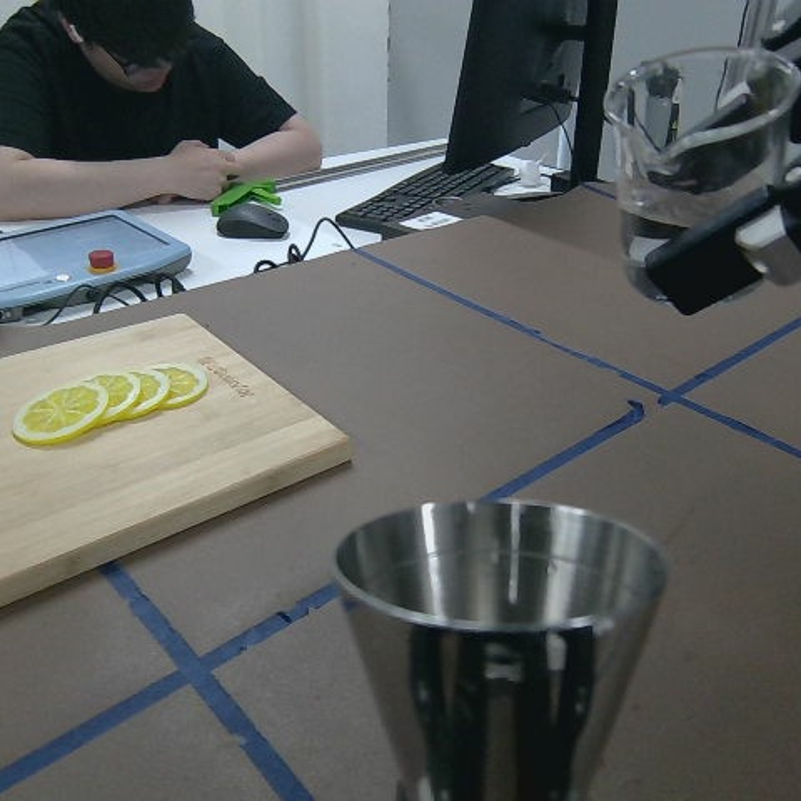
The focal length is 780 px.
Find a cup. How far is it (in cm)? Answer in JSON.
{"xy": [524, 634], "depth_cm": 9.1}
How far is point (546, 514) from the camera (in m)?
0.135
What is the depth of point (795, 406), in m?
0.583
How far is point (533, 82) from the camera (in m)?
1.093
